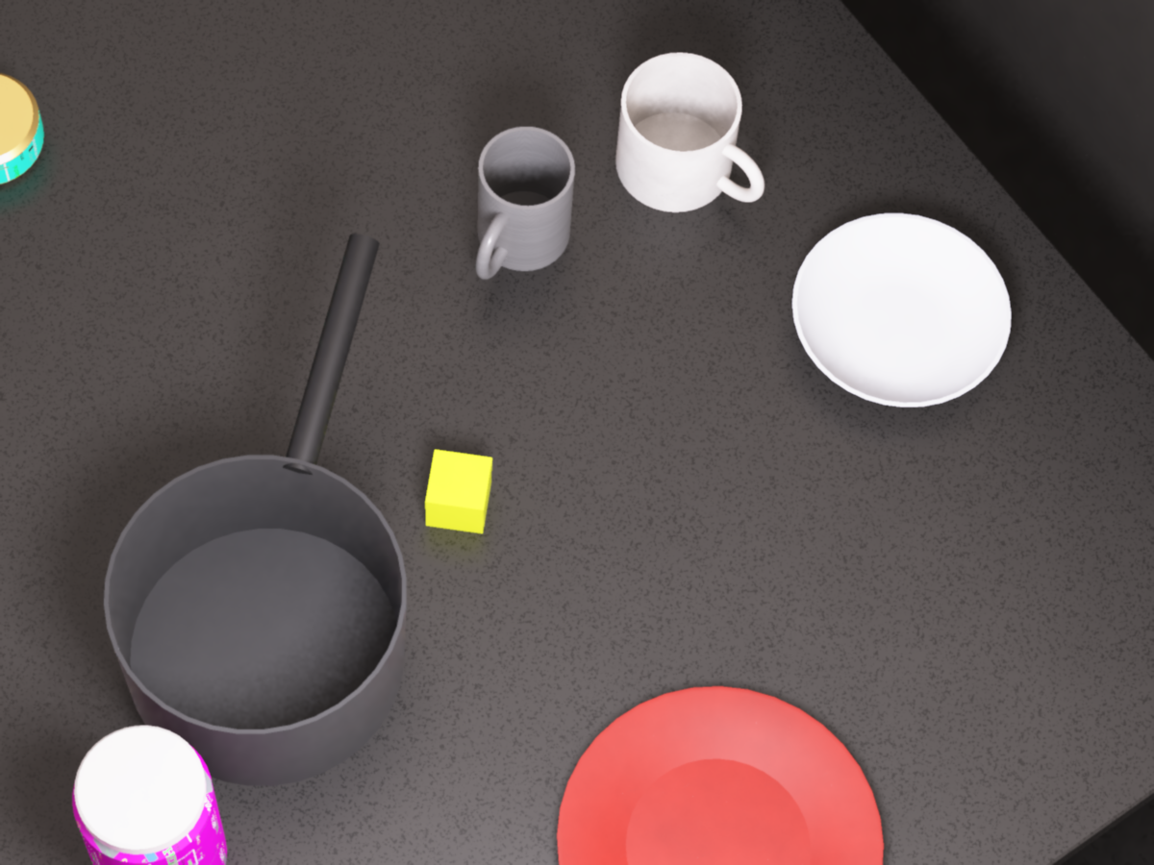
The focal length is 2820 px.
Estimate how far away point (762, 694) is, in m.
1.952
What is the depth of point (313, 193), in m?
2.132
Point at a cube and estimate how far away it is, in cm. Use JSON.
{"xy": [459, 491], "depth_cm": 198.6}
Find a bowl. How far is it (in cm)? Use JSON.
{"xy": [901, 309], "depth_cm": 210.5}
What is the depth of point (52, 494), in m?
2.017
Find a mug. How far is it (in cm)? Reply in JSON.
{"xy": [523, 182], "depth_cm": 212.4}
